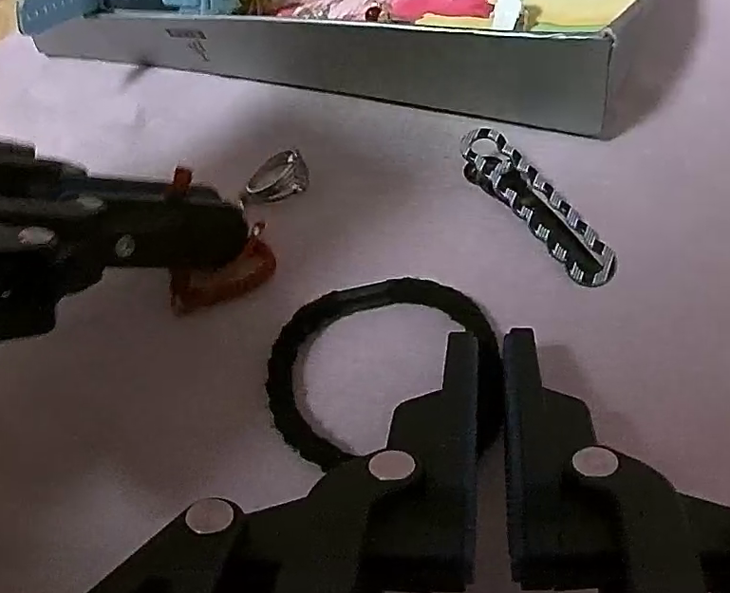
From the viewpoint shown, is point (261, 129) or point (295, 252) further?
point (261, 129)

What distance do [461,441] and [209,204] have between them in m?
0.090

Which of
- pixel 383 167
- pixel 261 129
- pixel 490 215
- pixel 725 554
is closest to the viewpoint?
pixel 725 554

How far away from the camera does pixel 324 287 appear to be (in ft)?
0.503

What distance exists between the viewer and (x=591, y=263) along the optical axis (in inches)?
5.37

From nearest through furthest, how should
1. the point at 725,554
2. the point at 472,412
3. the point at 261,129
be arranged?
the point at 725,554
the point at 472,412
the point at 261,129

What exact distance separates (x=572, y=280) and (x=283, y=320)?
7.4cm

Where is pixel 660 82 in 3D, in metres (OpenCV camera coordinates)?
(0.100, -0.072, 0.171)

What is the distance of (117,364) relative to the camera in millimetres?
154

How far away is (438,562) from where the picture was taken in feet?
0.231

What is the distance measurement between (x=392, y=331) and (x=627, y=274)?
6.0 cm

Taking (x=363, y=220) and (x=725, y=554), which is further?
(x=363, y=220)

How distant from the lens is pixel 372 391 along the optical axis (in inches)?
5.24

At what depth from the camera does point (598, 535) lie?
68 millimetres

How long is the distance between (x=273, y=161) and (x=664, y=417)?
0.137m

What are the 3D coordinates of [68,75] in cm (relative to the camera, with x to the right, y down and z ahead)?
(-16.6, -10.9, 27.2)

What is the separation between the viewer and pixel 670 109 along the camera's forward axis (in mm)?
163

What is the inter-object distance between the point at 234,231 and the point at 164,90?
0.393 feet

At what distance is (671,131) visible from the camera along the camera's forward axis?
6.19 inches

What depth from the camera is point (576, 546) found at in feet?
0.221

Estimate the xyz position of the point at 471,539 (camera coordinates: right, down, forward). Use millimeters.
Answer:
(13, 33, 73)

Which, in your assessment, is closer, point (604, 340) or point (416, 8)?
point (604, 340)
